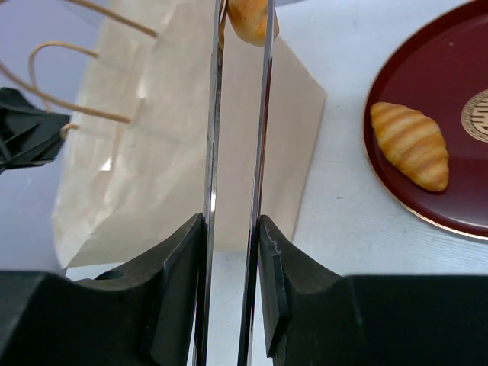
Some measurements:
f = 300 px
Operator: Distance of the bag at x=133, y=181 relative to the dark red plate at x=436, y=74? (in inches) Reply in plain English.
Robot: The direct distance between the dark red plate at x=436, y=74 and the bag at x=133, y=181 works out to 16.2 inches.
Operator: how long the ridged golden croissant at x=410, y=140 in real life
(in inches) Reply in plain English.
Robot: The actual length of the ridged golden croissant at x=410, y=140 is close to 5.1 inches.
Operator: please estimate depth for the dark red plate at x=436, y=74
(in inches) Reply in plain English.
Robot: The dark red plate at x=436, y=74 appears at a camera distance of 15.7 inches.
